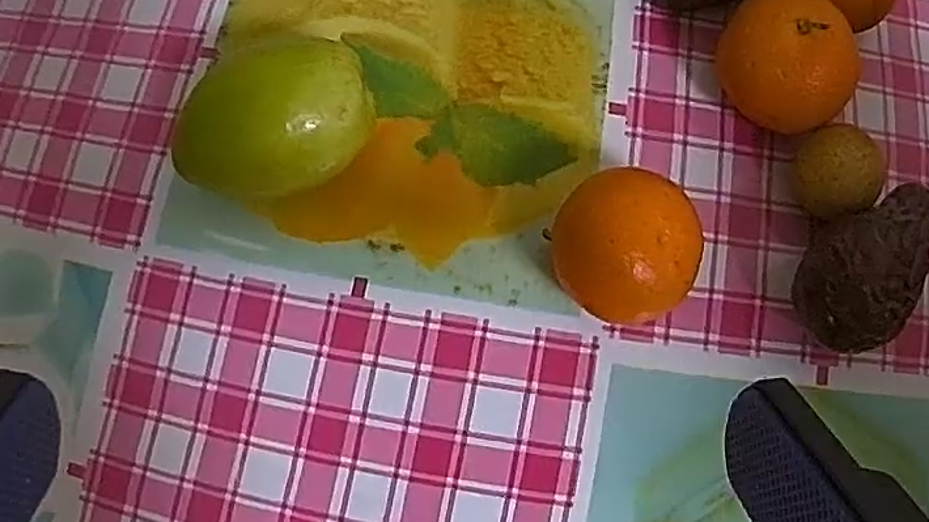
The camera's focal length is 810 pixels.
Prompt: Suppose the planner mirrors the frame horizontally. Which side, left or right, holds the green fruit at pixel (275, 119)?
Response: right

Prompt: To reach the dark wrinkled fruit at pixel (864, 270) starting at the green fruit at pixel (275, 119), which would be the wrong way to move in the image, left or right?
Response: left

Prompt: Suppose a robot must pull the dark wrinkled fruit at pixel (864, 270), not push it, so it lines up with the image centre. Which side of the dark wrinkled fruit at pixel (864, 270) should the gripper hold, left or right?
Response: left

